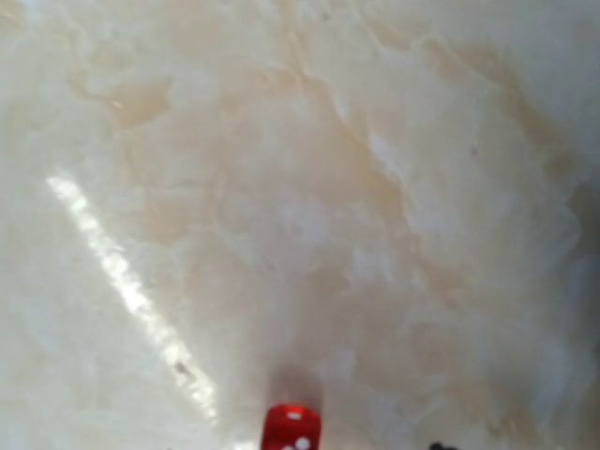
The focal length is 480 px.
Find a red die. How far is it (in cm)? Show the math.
Position in the image: (292, 426)
Edges: (263, 427), (321, 427)
Size in the image = 321 − 263 = 58 px
True size ≈ 1.6 cm
Distance from the camera = focal length × true size / size in the image = 480 × 1.6 / 58 = 13.2 cm
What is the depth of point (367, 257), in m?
0.135
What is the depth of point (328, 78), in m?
0.136
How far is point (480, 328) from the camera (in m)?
0.134
